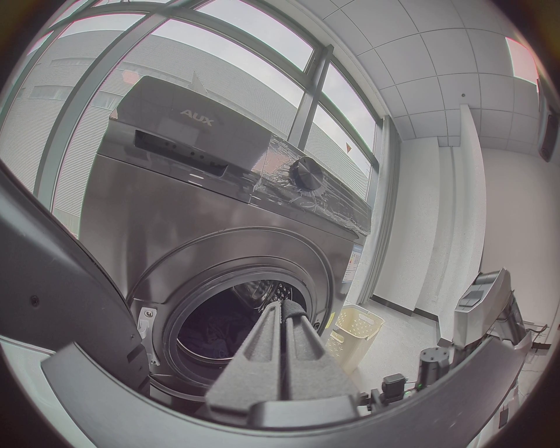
> Work out how far the point at (275,152) is from the point at (395,171). (in centimeters) Answer in a sentence.
In the real scene, the point at (275,152) and the point at (395,171) are separated by 256.9 centimeters, point to point.
> what depth is the point at (395,171) at
(in centimeters) Answer in a sentence.
The distance from the camera to the point at (395,171) is 191.9 centimeters.
> What depth does the camera see the point at (249,256) at? (in centimeters) Answer in a sentence.
As far as I can tell, the point at (249,256) is 23.2 centimeters from the camera.
> Determine whether the point at (402,291) is positioned at a distance of less than 70 centimeters from the camera.
No
> Compute the depth difference, the point at (358,134) minus the point at (275,152). (in centimeters) Answer in a sentence.
Taking the point at (275,152) as the reference, the point at (358,134) is farther away by 132.4 centimeters.
> In the actual world, the point at (309,124) is how far from the point at (249,256)? (in centimeters) Answer in a sentence.
The real-world distance between the point at (309,124) and the point at (249,256) is approximately 118.7 centimeters.
> How far is the point at (196,200) from where the picture was taken? (in centimeters) Answer in a sentence.
Seen from the camera, the point at (196,200) lies at a depth of 17.2 centimeters.
> I need to know if the point at (309,124) is closer than 200 centimeters to the camera.
Yes
